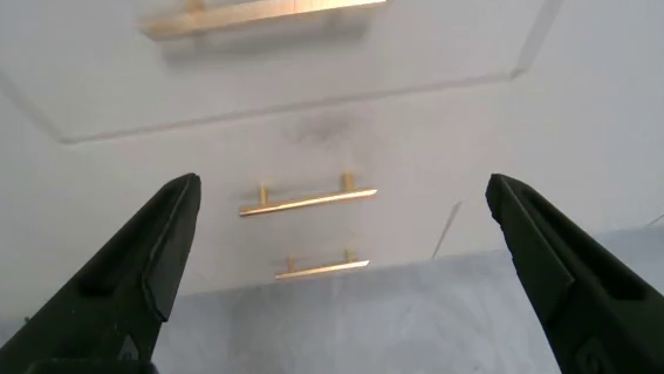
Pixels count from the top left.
The spot at pixel (385, 21) sits 24.7 centimeters from the camera.
The segment joining the spot at pixel (599, 179) and the spot at pixel (171, 364) has a length of 79.3 centimeters.
In the real scene, the spot at pixel (59, 141) and the spot at pixel (291, 122) are separated by 17.8 centimeters, point to point.
The depth of the spot at pixel (291, 122) is 30.9 centimeters.
The 3D distance between the spot at pixel (385, 21) and the spot at pixel (424, 315) comes to 63.6 centimeters.
The image puts the spot at pixel (59, 141) at a depth of 28.3 centimeters.
Seen from the camera, the spot at pixel (91, 60) lies at a depth of 23.3 centimeters.
From the viewpoint of this photo, the spot at pixel (424, 315) is 75.2 centimeters away.
